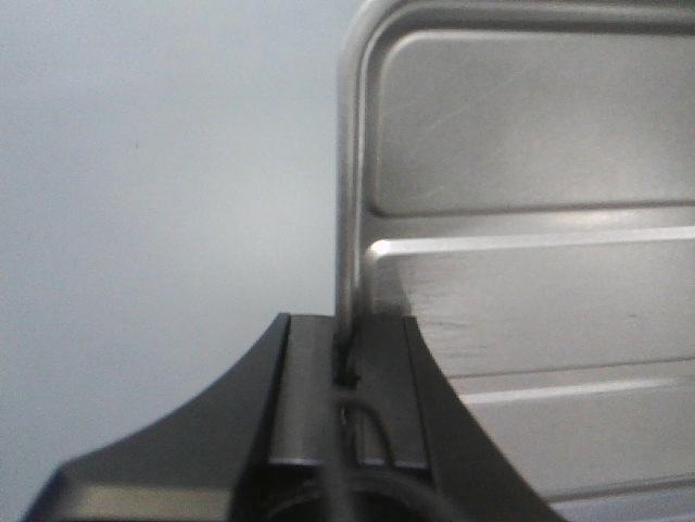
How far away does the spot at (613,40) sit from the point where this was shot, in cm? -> 11.5 cm
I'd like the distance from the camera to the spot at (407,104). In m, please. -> 0.111 m
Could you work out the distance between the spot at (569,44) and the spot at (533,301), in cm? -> 6.2 cm
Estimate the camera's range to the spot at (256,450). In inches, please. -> 2.8 in
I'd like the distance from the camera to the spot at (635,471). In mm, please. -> 164 mm
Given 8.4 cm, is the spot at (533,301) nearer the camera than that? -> no
